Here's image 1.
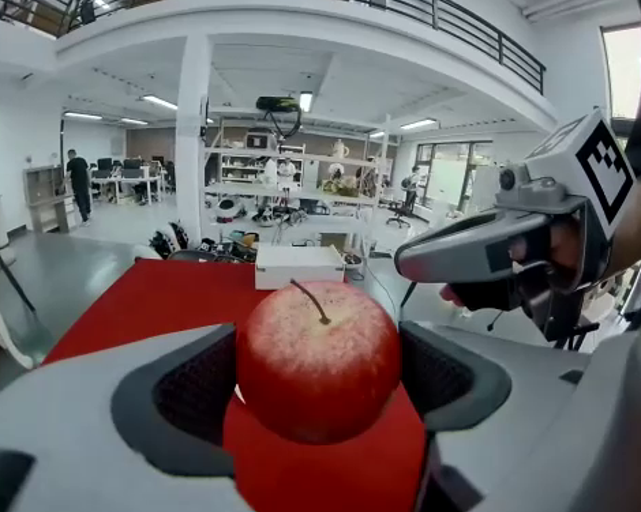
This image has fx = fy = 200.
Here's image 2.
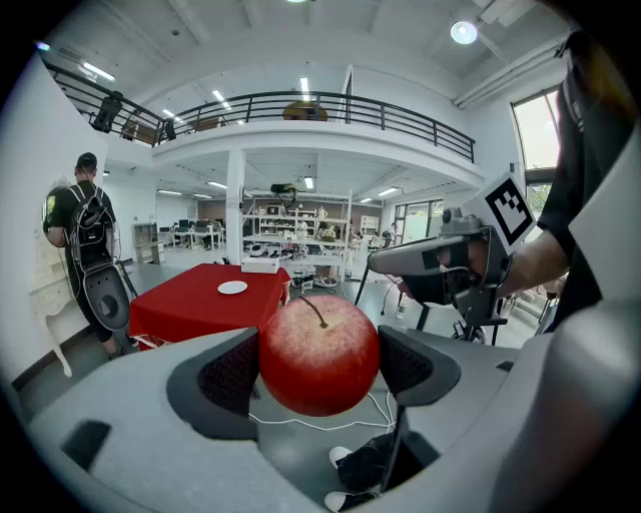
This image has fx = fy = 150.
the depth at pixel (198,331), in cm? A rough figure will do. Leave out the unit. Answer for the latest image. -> 47
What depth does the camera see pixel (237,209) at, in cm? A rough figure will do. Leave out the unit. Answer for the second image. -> 246
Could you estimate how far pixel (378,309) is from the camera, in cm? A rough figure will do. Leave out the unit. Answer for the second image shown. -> 199
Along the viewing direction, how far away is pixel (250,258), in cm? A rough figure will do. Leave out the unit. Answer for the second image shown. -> 105
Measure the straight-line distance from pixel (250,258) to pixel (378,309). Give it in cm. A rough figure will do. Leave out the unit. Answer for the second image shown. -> 180
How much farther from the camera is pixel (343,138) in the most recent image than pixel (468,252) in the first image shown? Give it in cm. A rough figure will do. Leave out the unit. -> 210
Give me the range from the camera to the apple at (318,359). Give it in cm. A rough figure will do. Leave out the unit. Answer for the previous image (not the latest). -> 9
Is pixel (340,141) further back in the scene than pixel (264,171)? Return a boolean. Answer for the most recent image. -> False
